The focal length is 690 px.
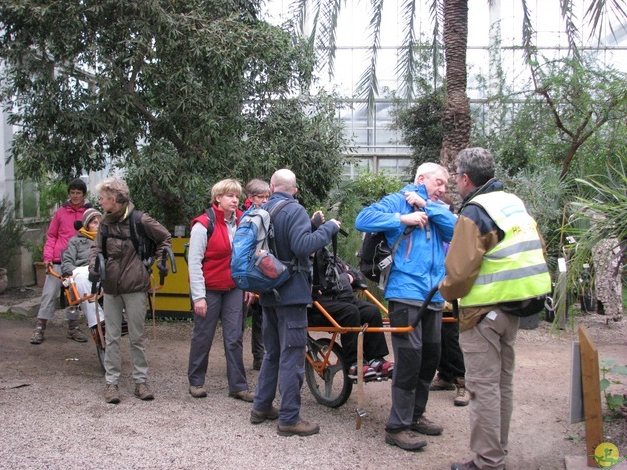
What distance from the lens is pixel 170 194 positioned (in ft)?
29.5

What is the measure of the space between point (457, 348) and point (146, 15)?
4.83 m

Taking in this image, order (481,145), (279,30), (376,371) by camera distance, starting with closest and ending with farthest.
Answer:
(376,371) → (279,30) → (481,145)

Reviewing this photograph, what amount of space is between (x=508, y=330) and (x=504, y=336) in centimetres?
5

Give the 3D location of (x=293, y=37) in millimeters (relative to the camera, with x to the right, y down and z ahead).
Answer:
(-269, -2654, 9277)

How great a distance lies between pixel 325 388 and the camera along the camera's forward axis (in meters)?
5.81

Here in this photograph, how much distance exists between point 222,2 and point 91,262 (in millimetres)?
3959

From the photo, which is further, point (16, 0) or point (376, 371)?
point (16, 0)

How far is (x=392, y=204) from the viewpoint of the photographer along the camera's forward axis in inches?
194

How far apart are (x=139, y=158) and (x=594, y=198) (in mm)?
5105

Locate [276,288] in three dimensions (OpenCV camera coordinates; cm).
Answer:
(-26, 38, 489)

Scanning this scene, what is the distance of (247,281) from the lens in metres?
4.79

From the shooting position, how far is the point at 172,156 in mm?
8154

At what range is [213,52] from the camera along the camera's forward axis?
752 cm

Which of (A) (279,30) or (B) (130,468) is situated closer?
(B) (130,468)

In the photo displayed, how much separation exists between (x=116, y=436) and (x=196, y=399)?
1073 millimetres

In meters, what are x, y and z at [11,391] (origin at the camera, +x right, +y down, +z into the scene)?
(-2.62, 1.36, 5.99)

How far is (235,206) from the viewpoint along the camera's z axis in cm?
599

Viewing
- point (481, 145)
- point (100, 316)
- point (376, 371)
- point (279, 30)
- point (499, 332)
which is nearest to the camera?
point (499, 332)

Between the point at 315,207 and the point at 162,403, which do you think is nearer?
the point at 162,403

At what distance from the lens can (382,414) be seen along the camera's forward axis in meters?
5.62

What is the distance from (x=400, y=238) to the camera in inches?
191

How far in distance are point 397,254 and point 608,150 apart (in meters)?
7.52
